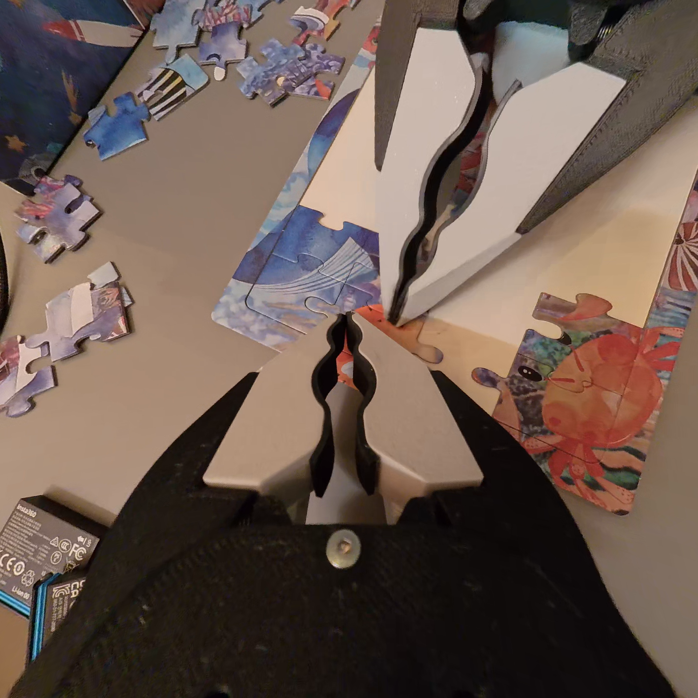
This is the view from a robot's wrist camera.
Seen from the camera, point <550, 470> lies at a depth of 13.0 centimeters.
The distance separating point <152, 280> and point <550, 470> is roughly 23.1 centimeters.
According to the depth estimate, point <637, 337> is 13.6 centimeters from the camera.
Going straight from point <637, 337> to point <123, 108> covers 33.9 centimeters.
